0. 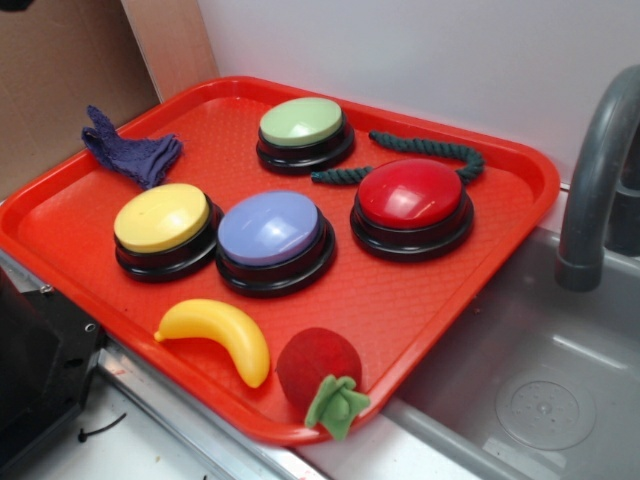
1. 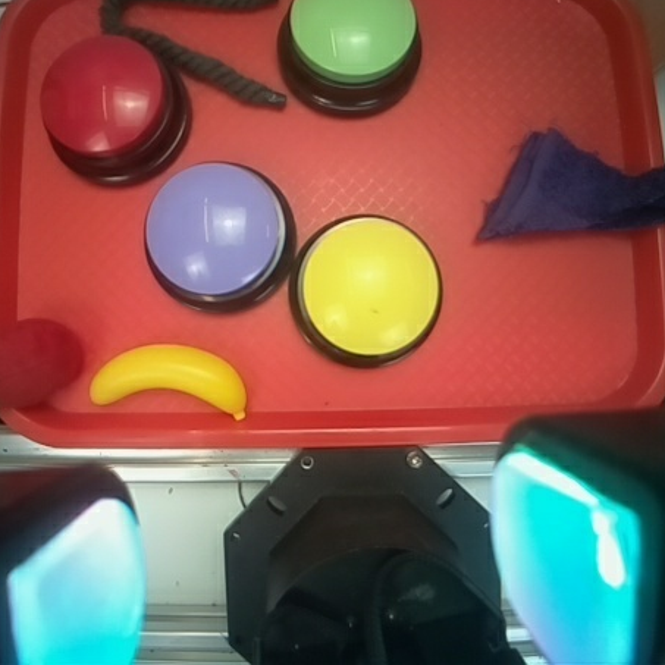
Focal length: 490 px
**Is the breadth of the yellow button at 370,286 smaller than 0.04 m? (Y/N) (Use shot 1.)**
N

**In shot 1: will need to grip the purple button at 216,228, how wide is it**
roughly 0.077 m

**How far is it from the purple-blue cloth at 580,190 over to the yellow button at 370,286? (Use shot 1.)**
Close to 0.144 m.

